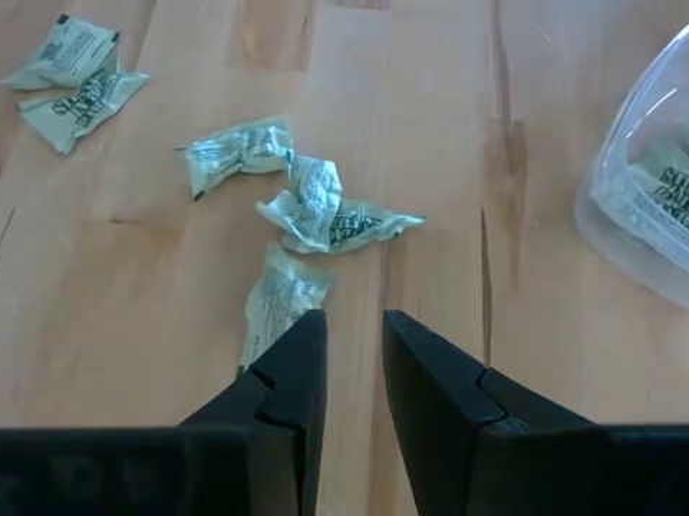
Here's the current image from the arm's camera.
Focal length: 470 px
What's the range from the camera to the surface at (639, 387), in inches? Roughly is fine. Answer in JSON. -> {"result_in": 8}
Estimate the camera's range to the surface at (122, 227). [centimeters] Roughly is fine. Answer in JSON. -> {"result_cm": 20}
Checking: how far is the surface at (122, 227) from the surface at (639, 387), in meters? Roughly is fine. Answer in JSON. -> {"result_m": 0.22}
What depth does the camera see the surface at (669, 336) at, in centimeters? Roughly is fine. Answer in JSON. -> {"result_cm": 20}
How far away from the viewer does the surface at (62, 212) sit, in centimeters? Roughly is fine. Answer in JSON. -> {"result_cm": 20}
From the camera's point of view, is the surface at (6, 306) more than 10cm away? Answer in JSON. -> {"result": true}
